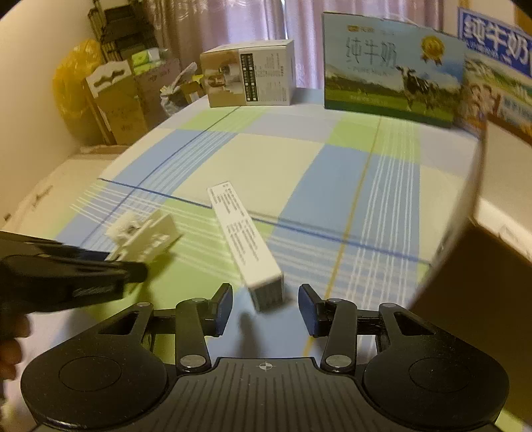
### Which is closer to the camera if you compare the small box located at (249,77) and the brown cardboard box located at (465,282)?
brown cardboard box

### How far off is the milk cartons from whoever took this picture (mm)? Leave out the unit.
346

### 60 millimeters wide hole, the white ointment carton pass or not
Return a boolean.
true

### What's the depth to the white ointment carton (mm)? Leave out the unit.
187

